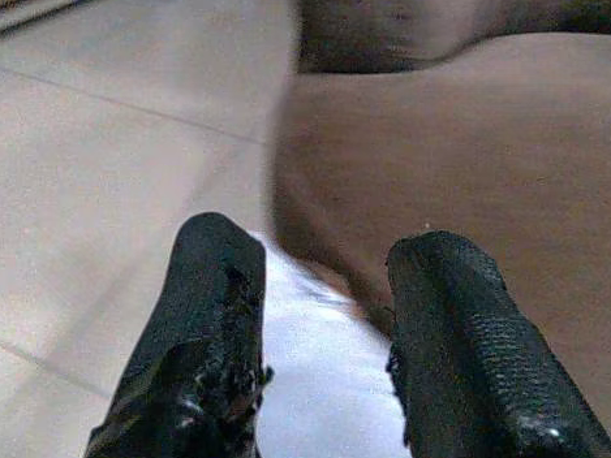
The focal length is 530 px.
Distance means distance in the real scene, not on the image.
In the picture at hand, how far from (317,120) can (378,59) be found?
89mm

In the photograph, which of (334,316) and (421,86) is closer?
(334,316)

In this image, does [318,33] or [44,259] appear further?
[44,259]

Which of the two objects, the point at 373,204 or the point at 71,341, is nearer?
the point at 373,204

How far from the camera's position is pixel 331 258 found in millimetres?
346

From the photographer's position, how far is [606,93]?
40.9cm

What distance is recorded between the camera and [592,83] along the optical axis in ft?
1.396

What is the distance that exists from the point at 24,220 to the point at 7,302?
0.159 metres

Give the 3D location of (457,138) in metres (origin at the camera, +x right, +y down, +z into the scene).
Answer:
(0.104, -0.062, 0.361)

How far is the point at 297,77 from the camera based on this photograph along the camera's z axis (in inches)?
19.11

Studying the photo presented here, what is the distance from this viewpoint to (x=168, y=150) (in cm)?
95.3

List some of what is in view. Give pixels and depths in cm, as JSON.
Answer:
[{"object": "white fabric", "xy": [326, 417], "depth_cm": 25.7}]

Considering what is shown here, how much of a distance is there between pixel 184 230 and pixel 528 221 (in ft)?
0.852

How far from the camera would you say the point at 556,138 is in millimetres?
356

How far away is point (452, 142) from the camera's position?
1.179 ft

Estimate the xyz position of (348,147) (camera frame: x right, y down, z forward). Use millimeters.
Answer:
(31, -58, 378)

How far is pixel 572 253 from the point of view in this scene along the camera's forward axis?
29.1cm

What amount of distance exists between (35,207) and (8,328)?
23.0 centimetres
